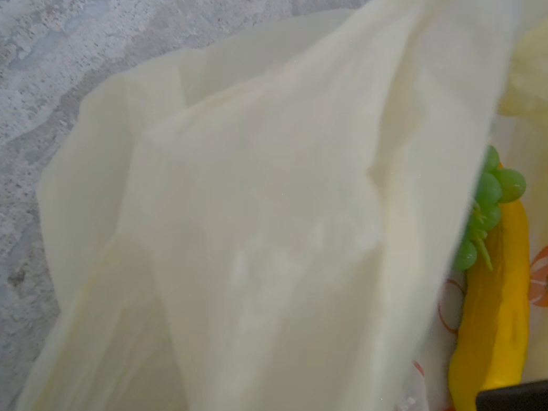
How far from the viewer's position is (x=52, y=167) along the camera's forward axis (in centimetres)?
13.3

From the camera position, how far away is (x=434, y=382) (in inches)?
7.90

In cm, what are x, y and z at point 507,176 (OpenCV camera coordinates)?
(13.1, -1.6, 21.8)

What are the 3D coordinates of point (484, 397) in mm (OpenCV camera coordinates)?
(65, 56, 123)

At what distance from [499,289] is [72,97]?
9.48 inches

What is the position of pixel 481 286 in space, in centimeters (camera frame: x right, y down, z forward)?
(11.7, 4.3, 22.3)

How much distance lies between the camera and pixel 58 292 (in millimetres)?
122

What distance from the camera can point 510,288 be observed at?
215 millimetres

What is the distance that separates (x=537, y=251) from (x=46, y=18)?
0.30 meters

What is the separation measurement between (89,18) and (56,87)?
44 mm

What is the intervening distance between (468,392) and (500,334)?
1.32 inches

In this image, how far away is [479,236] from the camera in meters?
0.22

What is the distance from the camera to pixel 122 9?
0.575 ft

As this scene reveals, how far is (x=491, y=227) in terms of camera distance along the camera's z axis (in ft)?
0.71

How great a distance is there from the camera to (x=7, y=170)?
0.12 meters

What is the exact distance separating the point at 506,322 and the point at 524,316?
12 mm

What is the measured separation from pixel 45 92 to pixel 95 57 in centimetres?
3.1

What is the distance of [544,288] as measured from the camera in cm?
22.4
